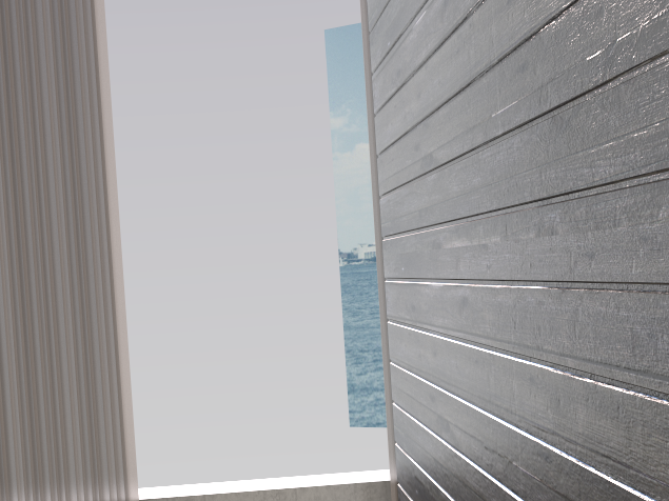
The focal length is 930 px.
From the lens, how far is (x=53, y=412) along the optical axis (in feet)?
10.5

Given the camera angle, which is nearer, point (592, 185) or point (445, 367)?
point (592, 185)

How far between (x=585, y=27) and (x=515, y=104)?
30 cm

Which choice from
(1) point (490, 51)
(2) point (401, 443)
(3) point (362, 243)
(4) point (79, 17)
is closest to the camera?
(1) point (490, 51)

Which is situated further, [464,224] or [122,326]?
[122,326]

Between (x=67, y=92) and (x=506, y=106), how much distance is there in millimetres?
2072

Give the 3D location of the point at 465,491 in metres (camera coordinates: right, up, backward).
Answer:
(0.28, -0.52, -2.04)

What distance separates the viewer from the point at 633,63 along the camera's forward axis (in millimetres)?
1126

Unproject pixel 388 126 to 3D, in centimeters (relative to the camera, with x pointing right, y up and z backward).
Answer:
(15, 35, -268)

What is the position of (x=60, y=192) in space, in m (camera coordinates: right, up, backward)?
(-0.96, 0.21, -3.24)

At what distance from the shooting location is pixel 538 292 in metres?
1.49

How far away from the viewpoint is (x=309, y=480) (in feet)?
11.4

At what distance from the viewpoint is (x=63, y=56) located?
3.24 m

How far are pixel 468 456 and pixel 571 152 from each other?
90cm

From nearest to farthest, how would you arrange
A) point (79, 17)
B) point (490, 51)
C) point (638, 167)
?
point (638, 167) < point (490, 51) < point (79, 17)

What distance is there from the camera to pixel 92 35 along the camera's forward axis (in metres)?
3.28

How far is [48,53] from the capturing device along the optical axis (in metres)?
3.24

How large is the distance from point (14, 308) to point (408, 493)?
151cm

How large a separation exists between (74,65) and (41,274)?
0.74 m

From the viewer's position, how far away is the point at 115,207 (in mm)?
3285

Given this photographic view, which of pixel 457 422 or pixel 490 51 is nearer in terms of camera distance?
pixel 490 51

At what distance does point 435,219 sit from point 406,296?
448 mm

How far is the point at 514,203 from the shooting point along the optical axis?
62.6 inches
